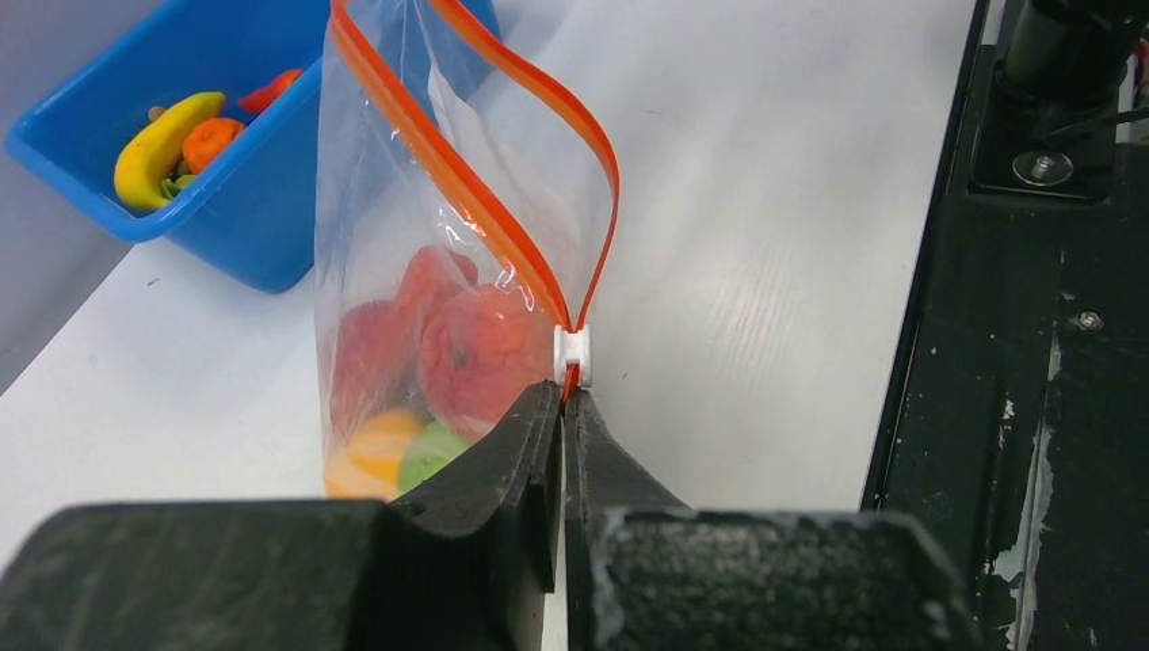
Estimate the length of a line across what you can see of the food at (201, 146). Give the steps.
Actual size ≈ 5.9 cm
Opposite edges: (186, 162), (230, 118)
Apparent size = sqrt((230 - 186)^2 + (162 - 118)^2) = 62 px
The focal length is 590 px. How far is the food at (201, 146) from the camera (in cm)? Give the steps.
Depth = focal length * actual size / apparent size = 590 * 5.9 / 62 = 56.1 cm
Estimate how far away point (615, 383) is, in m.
0.366
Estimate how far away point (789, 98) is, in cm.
44.8
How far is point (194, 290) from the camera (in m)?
0.534
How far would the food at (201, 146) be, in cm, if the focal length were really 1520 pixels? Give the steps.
Depth = focal length * actual size / apparent size = 1520 * 5.9 / 62 = 144.6 cm
